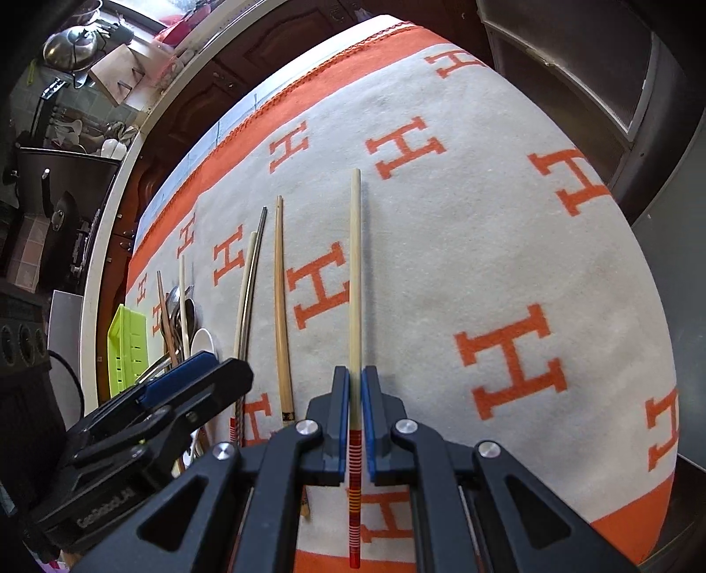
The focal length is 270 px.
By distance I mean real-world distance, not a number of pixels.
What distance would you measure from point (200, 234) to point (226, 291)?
101mm

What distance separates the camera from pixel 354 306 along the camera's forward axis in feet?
0.45

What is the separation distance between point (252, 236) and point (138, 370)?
266 mm

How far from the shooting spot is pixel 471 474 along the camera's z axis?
61mm

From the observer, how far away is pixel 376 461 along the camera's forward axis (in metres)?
0.07

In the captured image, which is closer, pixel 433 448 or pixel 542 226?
pixel 433 448

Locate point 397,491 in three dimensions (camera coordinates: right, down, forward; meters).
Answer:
(0.023, 0.101, 0.119)

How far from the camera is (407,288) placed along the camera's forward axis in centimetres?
13.9

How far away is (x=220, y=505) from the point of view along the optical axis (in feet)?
0.15

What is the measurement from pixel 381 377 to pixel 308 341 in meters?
0.05

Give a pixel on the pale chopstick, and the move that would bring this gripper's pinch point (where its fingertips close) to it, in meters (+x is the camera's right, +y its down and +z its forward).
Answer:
(354, 264), offset (-0.001, -0.057, 0.013)

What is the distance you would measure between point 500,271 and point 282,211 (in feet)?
0.53

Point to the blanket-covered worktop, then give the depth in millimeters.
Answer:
(507, 220), 118 millimeters

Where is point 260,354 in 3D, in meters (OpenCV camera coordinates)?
(-0.067, 0.036, 0.182)

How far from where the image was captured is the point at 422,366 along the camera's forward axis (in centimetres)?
12.8

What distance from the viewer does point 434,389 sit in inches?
4.83

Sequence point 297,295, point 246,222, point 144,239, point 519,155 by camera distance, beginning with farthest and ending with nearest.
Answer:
point 144,239, point 246,222, point 297,295, point 519,155

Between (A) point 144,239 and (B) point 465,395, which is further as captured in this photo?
(A) point 144,239

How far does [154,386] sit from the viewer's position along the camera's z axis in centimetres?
12.5
